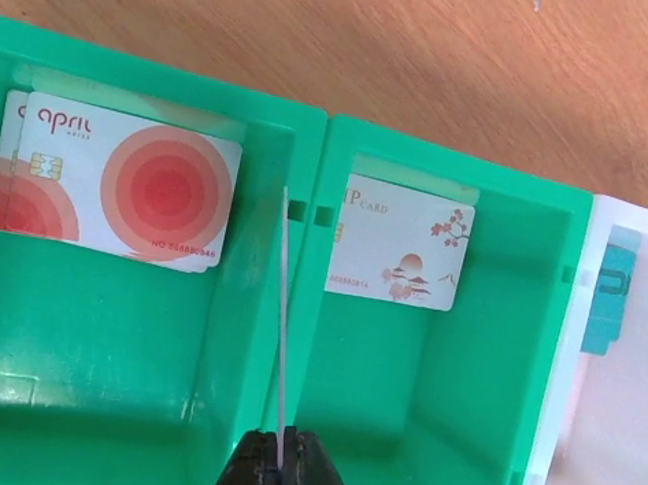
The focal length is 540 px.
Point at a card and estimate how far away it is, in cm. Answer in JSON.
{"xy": [111, 182], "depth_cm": 21.5}
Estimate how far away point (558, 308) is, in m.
0.220
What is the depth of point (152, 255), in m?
0.225
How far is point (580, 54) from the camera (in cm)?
30.1
